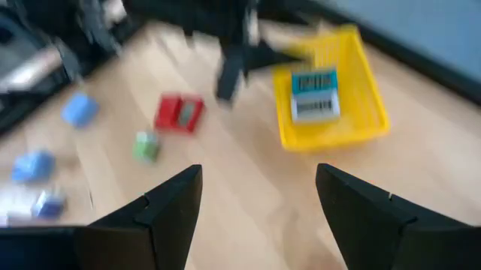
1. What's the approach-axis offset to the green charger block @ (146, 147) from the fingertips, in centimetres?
Around 24.2 cm forward.
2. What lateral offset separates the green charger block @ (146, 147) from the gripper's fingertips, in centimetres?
Just about 15.3 cm left.
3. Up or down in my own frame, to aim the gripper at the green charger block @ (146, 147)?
Go down.
